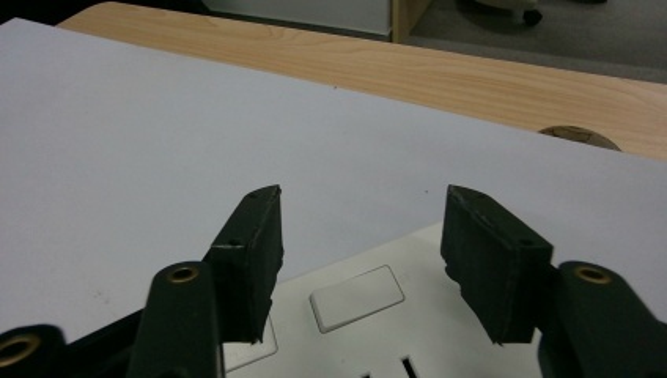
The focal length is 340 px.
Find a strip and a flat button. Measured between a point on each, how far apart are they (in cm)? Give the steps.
Strip: pixel (439, 347), depth ~ 10.1 cm
Flat button: pixel (357, 298), depth ~ 11.3 cm
Gap in the image plane ~ 2.6 cm
Depth gap = 11.3 - 10.1 = 1.2 cm
Total distance = sqrt(gap in the image plane**2 + depth gap**2) = sqrt(2.6**2 + 1.2**2) = 2.9 cm
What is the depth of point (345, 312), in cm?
11.0
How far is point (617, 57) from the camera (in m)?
1.194
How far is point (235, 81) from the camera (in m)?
0.248
